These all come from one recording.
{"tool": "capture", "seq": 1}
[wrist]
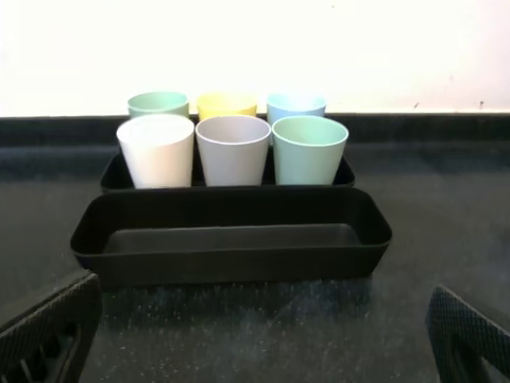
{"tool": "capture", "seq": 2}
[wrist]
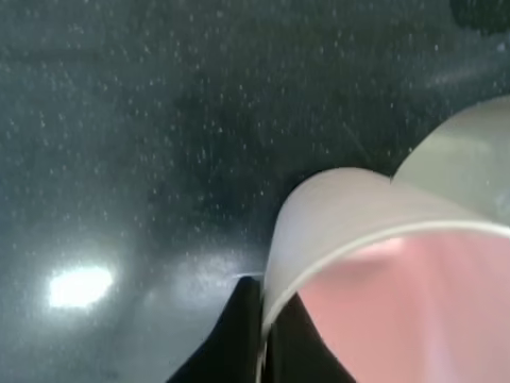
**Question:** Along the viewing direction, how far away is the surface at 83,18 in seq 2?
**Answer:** 13.2 cm.

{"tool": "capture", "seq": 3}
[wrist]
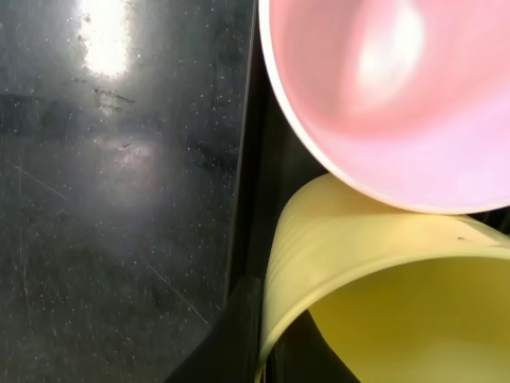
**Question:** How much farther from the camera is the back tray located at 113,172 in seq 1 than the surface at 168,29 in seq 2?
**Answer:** 26.1 cm.

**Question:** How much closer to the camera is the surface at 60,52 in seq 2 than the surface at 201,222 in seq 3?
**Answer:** 3.5 cm.

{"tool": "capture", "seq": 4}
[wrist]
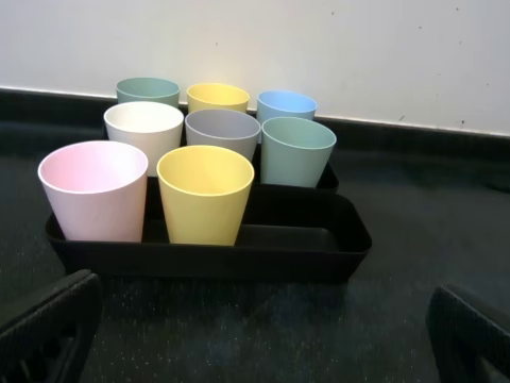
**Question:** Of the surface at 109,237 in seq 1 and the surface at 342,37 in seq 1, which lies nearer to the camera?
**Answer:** The surface at 109,237 in seq 1.

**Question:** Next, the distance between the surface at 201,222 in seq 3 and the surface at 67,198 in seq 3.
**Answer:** 6.5 cm.

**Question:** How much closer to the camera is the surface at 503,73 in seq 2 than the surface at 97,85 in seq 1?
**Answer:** 33.4 cm.

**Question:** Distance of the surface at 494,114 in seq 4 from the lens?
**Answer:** 56.7 cm.

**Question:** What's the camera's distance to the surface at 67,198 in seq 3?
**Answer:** 16.3 cm.

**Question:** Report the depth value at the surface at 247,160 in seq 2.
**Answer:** 15.3 cm.

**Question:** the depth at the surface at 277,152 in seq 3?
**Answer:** 15.7 cm.

